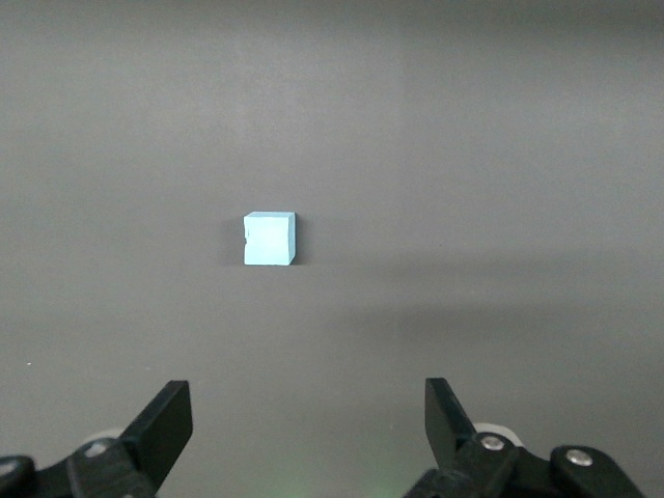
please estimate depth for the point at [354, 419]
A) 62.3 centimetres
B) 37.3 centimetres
A
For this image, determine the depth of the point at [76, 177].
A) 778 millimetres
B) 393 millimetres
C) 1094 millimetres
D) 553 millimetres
D
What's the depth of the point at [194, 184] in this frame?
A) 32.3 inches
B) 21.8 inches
B
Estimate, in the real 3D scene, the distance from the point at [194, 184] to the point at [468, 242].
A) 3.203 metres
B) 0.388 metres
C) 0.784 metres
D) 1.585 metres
B
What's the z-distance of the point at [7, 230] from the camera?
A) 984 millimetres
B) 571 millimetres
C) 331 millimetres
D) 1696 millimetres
B
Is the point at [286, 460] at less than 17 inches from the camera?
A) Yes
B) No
B
